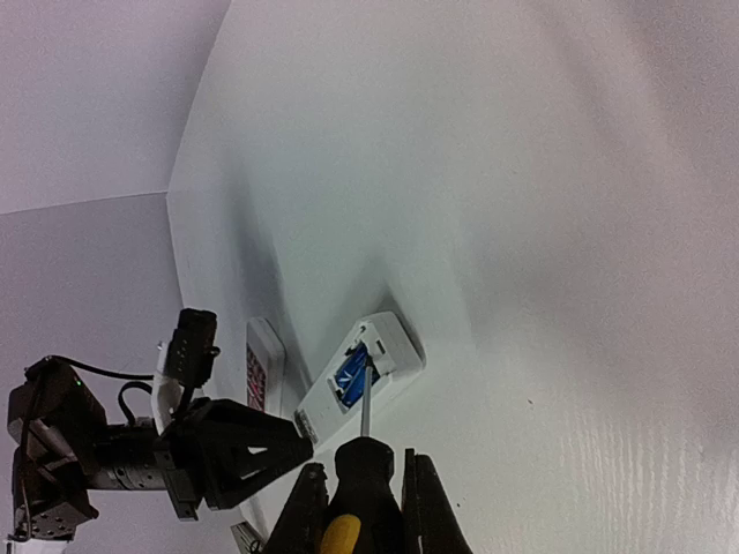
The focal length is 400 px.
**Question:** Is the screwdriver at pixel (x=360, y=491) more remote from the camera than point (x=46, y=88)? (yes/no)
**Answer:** No.

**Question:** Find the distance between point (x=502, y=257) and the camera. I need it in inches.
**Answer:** 5.5 inches.

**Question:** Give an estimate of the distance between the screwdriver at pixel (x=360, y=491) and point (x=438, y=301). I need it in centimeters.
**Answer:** 10.2 centimeters.

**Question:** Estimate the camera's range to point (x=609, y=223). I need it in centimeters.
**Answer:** 10.4 centimeters.

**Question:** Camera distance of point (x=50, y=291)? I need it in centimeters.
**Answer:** 62.6 centimeters.

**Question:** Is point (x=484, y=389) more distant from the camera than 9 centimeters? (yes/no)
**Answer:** Yes.

